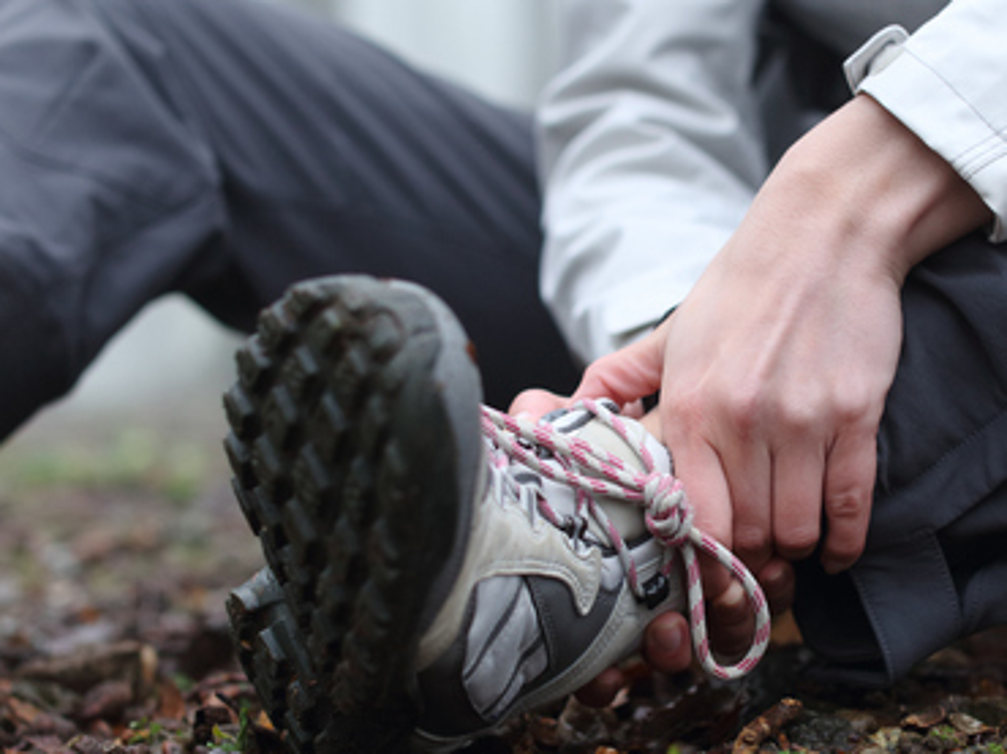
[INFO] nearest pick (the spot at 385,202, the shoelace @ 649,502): The shoelace @ 649,502
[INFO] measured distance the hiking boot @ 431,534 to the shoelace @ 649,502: 10 centimeters
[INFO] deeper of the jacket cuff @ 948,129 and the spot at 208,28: The spot at 208,28
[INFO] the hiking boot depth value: 60 centimeters
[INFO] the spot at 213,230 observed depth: 96 centimeters
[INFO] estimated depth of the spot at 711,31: 93 centimeters
